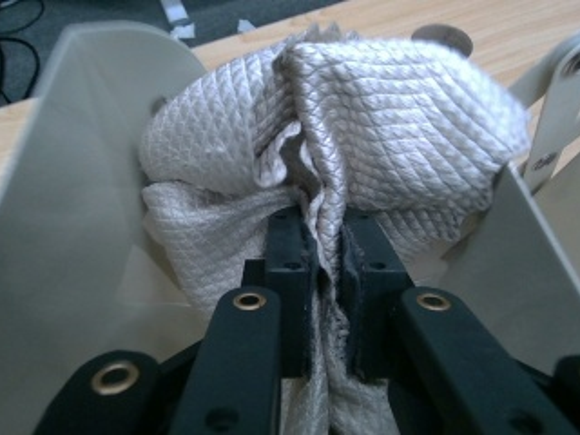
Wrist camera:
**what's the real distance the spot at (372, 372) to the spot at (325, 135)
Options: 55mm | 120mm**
55mm

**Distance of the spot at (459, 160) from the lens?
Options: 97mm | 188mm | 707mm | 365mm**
97mm

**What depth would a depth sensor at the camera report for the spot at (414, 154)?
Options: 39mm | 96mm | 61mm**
96mm

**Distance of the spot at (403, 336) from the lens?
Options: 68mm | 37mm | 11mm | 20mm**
68mm

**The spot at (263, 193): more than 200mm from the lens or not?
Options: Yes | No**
No

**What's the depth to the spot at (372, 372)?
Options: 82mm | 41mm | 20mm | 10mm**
82mm

